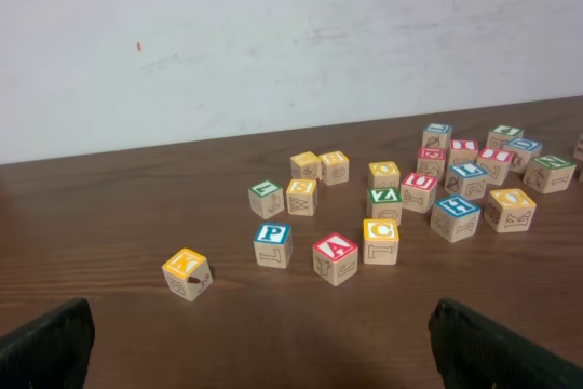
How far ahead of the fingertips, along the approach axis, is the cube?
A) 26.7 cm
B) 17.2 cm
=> B)
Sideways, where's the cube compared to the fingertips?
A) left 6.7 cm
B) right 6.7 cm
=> B)
